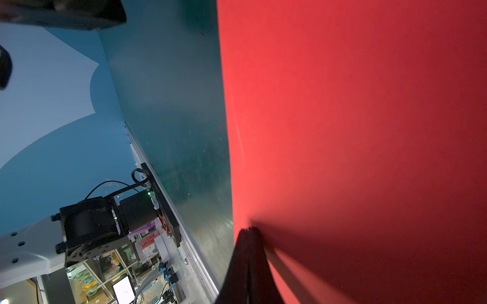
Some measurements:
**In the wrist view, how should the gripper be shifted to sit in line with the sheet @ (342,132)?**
Centering the claw on the sheet @ (342,132) means moving it 2.7 cm right and 6.9 cm up.

